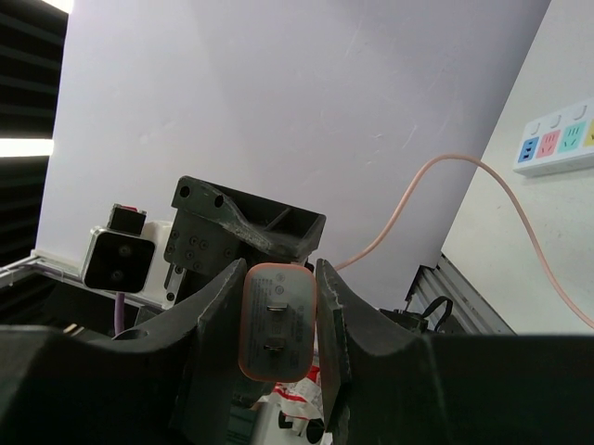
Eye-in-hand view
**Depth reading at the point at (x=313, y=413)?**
approx. 1.055 m

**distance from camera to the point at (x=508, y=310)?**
approx. 0.494 m

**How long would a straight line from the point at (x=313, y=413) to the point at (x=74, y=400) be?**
approx. 1.143 m

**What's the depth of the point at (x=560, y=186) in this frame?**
approx. 0.470 m

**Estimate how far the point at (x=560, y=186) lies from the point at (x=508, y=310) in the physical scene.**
approx. 0.177 m

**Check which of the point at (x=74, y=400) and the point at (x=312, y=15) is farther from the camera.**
the point at (x=312, y=15)

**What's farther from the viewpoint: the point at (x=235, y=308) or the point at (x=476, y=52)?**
the point at (x=476, y=52)

